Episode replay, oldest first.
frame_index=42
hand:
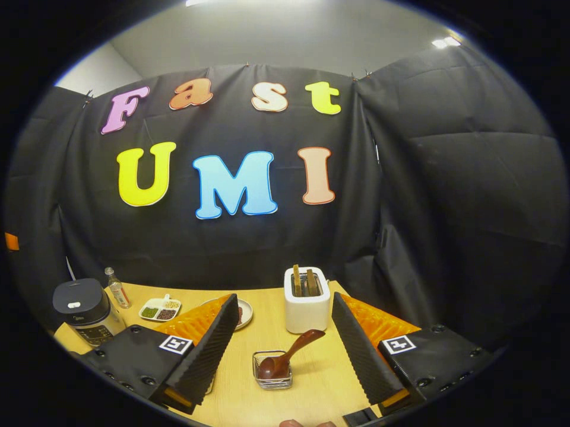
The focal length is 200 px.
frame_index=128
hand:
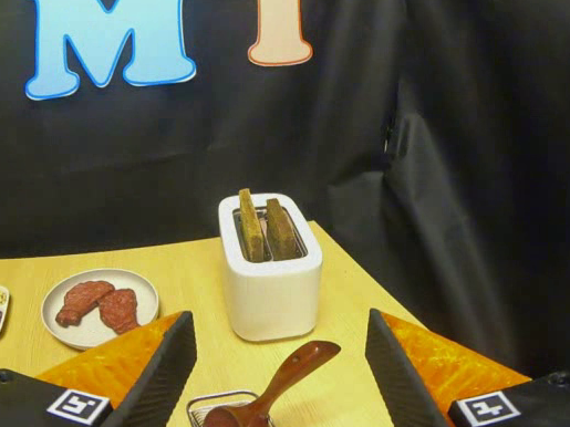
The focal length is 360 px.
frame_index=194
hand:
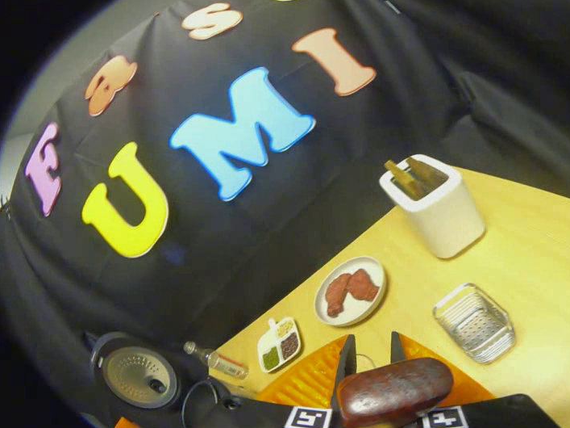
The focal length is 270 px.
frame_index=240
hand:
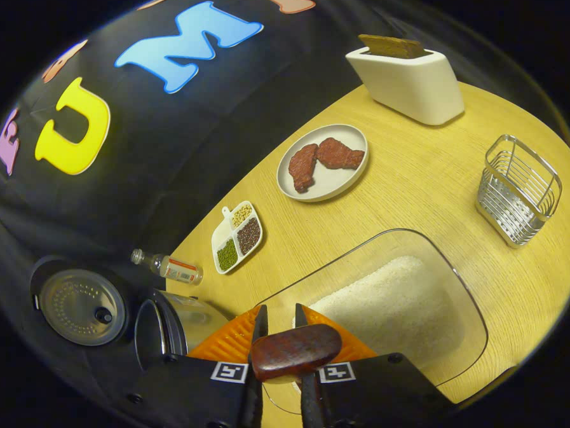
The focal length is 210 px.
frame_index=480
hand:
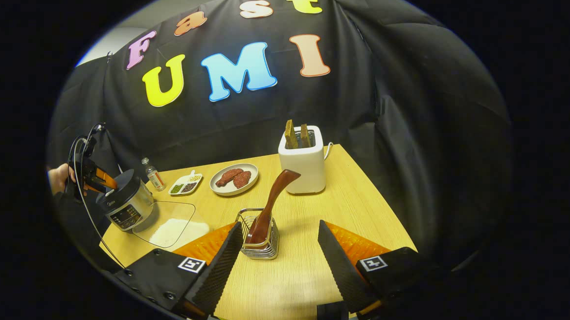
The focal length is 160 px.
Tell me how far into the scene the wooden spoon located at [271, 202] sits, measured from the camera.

around 259 mm

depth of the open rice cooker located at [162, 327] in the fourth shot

around 205 mm

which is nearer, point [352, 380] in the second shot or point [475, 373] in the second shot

point [475, 373] in the second shot

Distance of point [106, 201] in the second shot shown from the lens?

around 682 mm

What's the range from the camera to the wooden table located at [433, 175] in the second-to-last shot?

around 234 mm

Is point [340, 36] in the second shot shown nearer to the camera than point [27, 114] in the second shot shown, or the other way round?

point [27, 114] in the second shot shown

